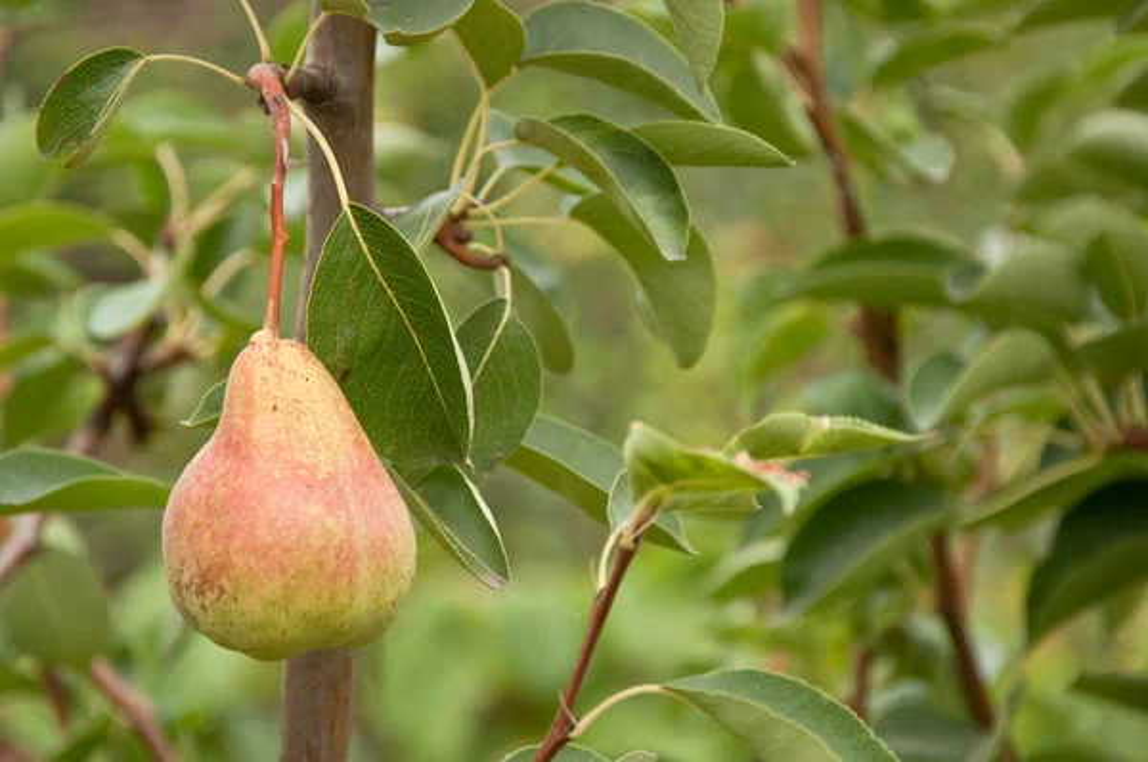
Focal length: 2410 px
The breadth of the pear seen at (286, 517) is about 6.7 cm.
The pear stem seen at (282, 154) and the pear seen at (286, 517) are 10.4 cm apart.
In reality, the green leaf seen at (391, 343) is 3.9 cm wide.
